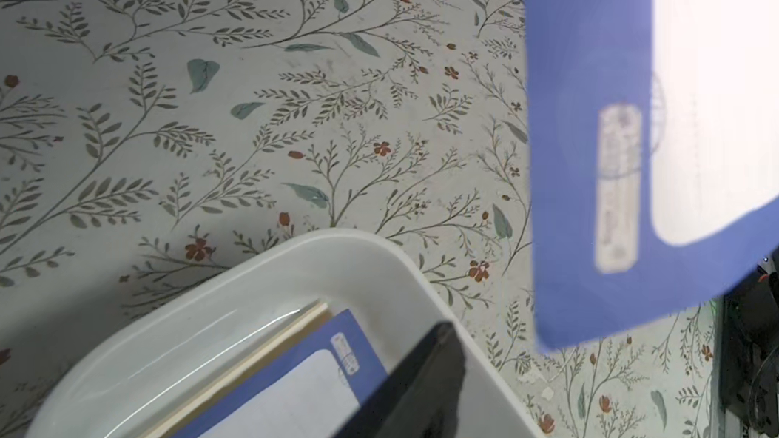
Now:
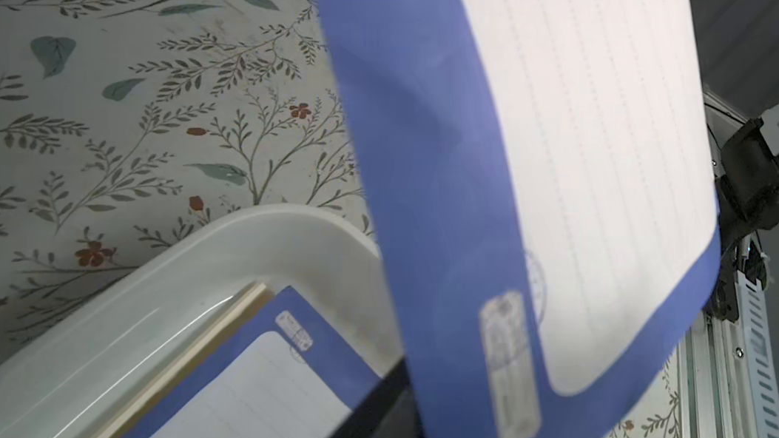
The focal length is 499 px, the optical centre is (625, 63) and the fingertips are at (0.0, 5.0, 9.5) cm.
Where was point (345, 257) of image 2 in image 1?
[399, 288]
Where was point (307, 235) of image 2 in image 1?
[370, 263]
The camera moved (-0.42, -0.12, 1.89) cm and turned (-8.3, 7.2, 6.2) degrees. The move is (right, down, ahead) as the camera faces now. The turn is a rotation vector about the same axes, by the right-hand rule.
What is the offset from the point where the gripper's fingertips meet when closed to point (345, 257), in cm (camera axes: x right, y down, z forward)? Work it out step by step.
In image 1: (399, 288)
Lens distortion: small, but non-square pixels can throw off triangulation
Depth ≈ 28.9 cm
Right of the camera ≈ -16.3 cm
Down from the camera ≈ 10.5 cm
From the fingertips = (right, down, depth) - fingertips = (-16.3, 10.5, 28.9) - (0.0, 5.0, 9.5) = (-16.3, 5.5, 19.4) cm
Between the fingers? no
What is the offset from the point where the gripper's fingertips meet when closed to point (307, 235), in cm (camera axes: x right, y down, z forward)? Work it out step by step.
In image 1: (370, 263)
Lens distortion: small, but non-square pixels can throw off triangulation
Depth ≈ 28.0 cm
Right of the camera ≈ -17.9 cm
Down from the camera ≈ 9.1 cm
From the fingertips = (right, down, depth) - fingertips = (-17.9, 9.1, 28.0) - (0.0, 5.0, 9.5) = (-17.9, 4.1, 18.5) cm
Between the fingers? no
